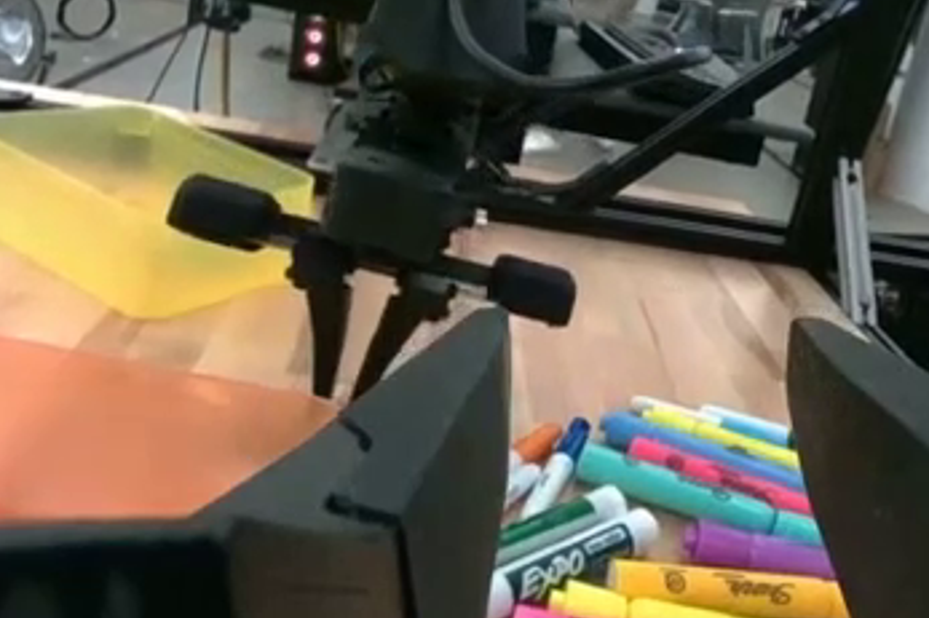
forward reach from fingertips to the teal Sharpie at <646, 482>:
237 millimeters
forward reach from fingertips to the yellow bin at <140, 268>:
332 millimeters
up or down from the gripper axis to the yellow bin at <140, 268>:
Down
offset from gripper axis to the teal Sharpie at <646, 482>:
Right: 20 millimeters, down: 205 millimeters
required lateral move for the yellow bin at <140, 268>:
Left
